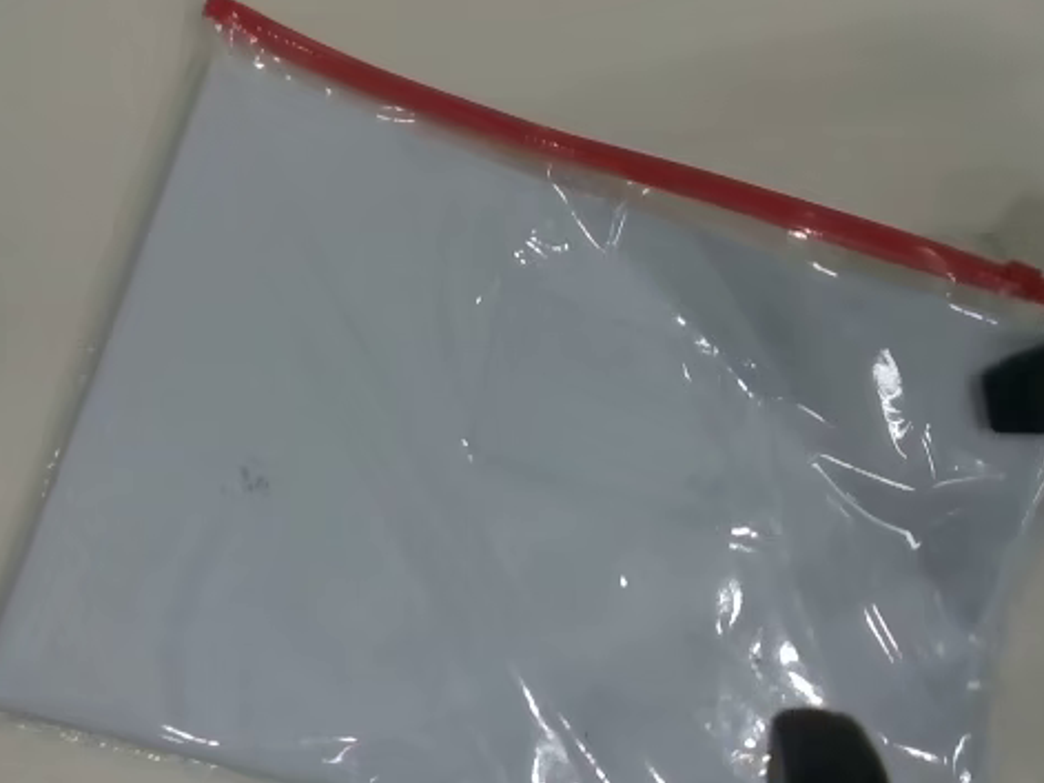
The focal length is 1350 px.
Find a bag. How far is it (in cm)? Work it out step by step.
Position in the image: (495, 460)
Edges: (100, 348), (989, 652)
Apparent span = sqrt((989 - 100)**2 + (652 - 348)**2) = 940 px
Real span ~ 29.0 cm
Distance from the camera = focal length * real span / apparent span = 1350 * 29.0 / 940 = 41.6 cm
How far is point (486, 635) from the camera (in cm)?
41.2
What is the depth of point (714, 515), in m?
0.438
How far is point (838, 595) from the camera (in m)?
0.436
